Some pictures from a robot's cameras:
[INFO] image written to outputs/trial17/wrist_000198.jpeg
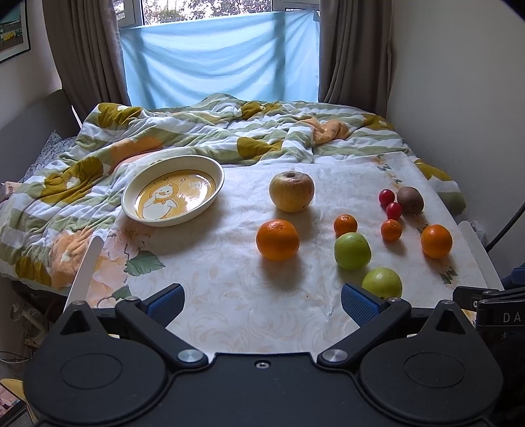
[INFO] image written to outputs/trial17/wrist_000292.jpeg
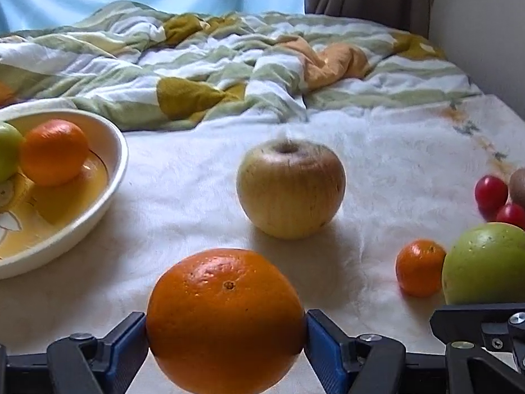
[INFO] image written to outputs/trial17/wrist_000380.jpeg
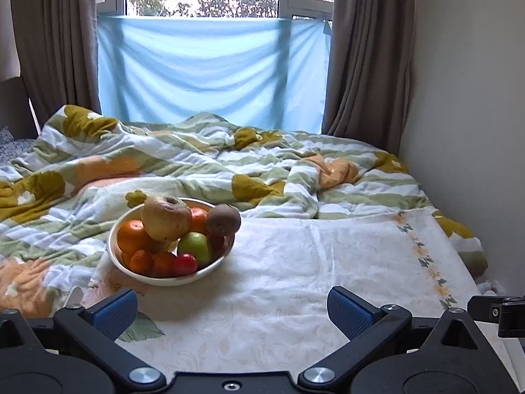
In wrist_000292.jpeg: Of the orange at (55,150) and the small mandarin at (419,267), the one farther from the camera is the orange.
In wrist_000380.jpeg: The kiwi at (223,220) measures two inches across.
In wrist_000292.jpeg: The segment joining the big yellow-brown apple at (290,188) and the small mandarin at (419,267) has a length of four inches.
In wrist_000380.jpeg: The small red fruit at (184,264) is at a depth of fourteen inches.
